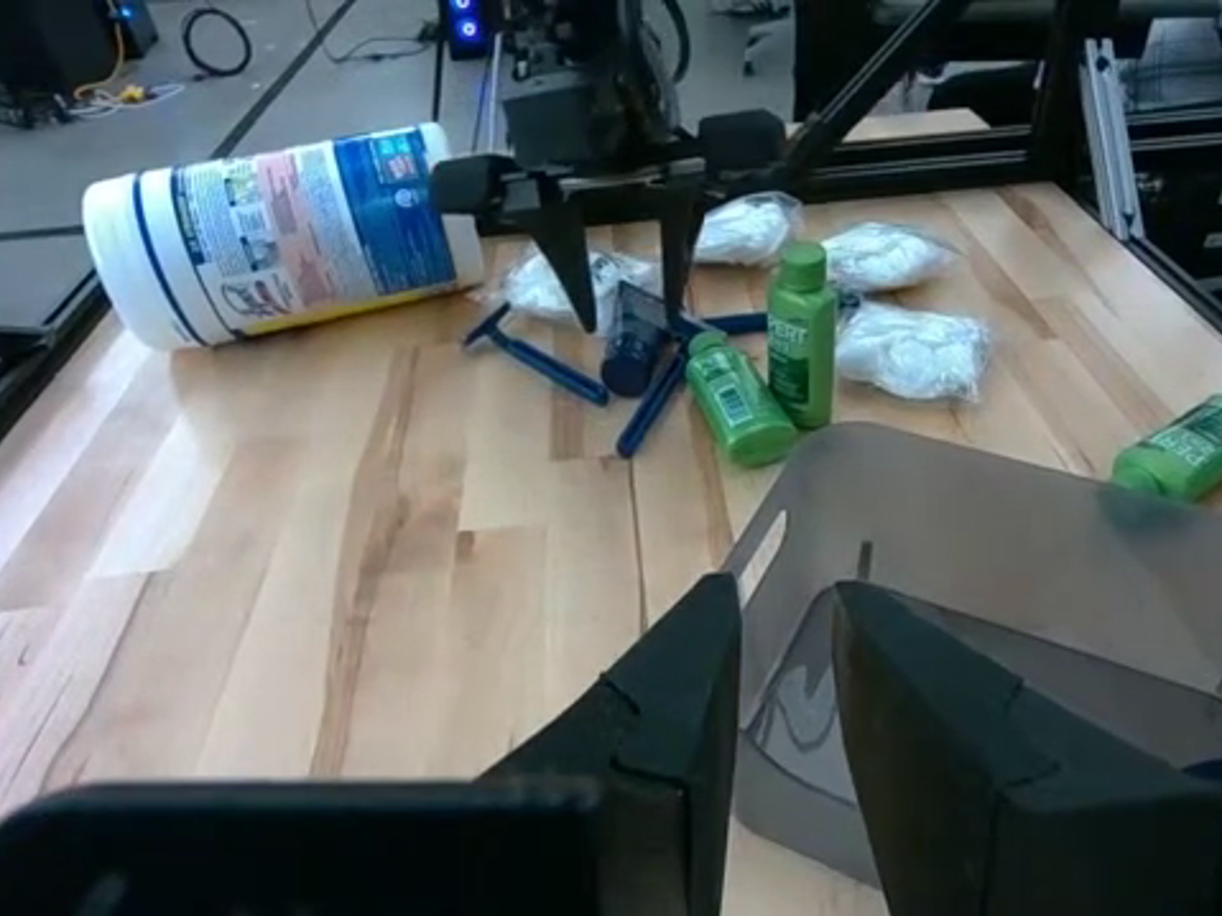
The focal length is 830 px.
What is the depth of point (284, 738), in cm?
31.8
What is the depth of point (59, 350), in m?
0.520
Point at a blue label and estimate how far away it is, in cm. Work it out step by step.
Location: (383, 169)
Edges: (376, 136), (411, 286)
Apparent span = √((411 − 376)² + (286 − 136)²) = 154 px
Physical span ≈ 9.1 cm
Distance from the camera = focal length × physical span ÷ apparent span = 830 × 9.1 ÷ 154 = 49.0 cm
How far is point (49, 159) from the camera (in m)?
3.063
